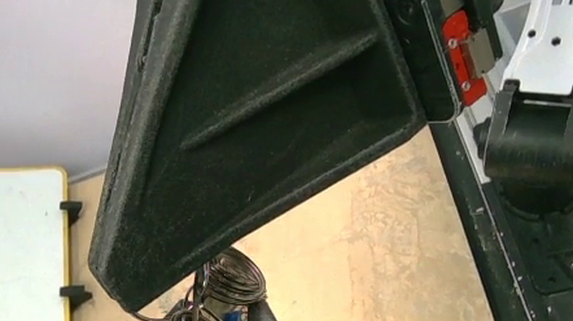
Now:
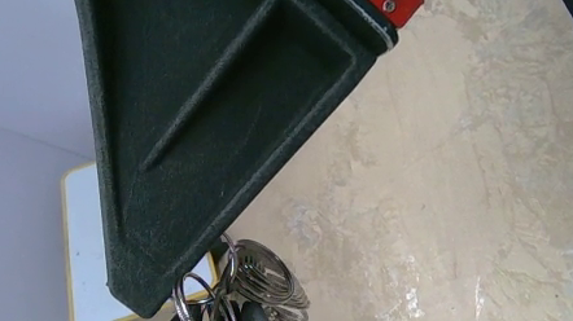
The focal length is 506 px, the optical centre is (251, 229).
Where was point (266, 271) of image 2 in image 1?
moved
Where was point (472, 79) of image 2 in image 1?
[358, 199]
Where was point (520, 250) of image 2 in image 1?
out of view
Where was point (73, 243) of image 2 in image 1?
out of view
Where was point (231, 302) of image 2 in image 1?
moved
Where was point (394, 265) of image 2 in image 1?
out of view
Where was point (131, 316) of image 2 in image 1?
out of view
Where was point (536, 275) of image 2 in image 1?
out of view
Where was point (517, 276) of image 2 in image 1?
out of view
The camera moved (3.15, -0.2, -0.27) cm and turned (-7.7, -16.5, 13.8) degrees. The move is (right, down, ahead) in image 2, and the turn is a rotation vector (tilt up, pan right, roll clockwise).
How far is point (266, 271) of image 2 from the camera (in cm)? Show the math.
Match in image 1: it moved, so can't triangulate
Depth by eye: about 15.4 cm
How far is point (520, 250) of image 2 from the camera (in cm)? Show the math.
Match in image 1: out of view, so can't triangulate
Depth by eye: about 44.3 cm
